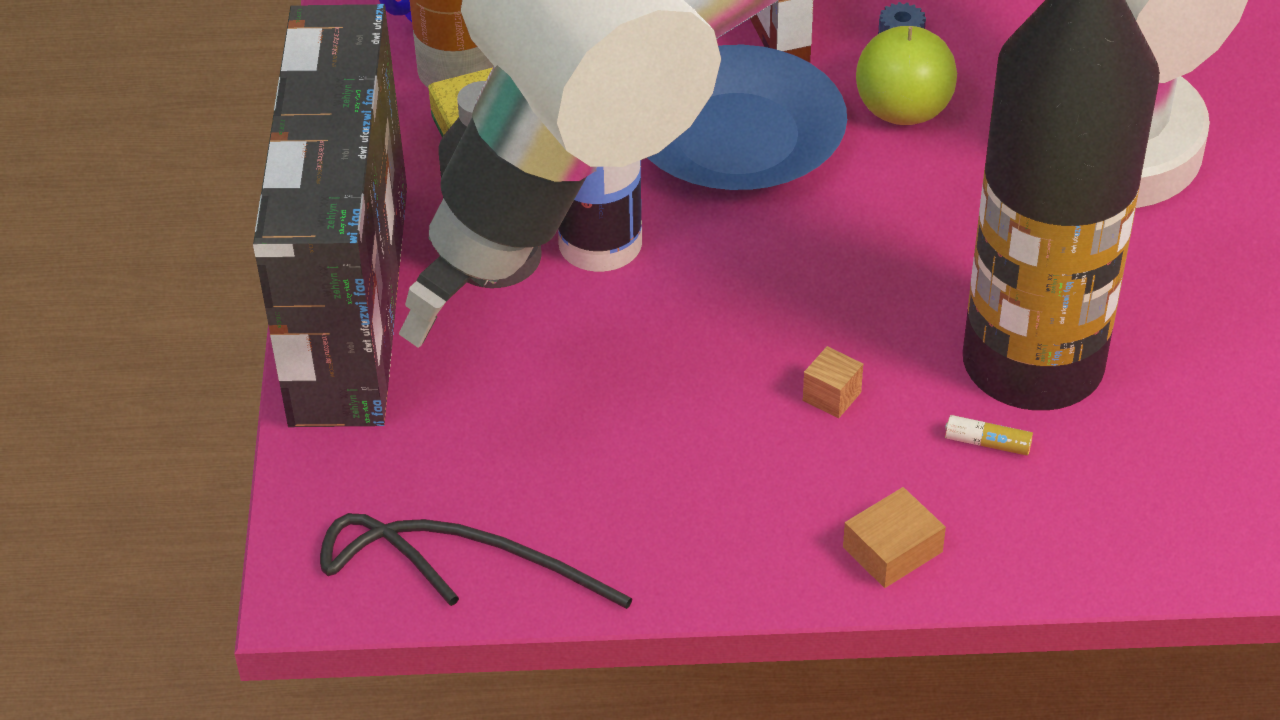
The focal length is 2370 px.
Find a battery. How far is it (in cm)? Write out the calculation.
Pixel: (988, 435)
Endpoints: (945, 426), (1030, 444)
Size in pixels = √((1030 − 945)² + (444 − 426)²) = 87 px
Real size ≈ 5.1 cm
Depth = focal length × real size ÷ size in pixels = 2370 × 5.1 ÷ 87 = 138.9 cm
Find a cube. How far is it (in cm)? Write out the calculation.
Pixel: (832, 382)
Endpoints: (819, 408), (845, 355)
Size in pixels = √((845 − 819)² + (408 − 355)²) = 59 px
Real size ≈ 3.6 cm
Depth = focal length × real size ÷ size in pixels = 2370 × 3.6 ÷ 59 = 144.6 cm
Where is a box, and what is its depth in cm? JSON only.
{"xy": [333, 216], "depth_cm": 133.8}
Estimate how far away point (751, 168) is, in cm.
158.4
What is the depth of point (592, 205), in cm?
148.3
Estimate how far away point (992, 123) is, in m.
1.323
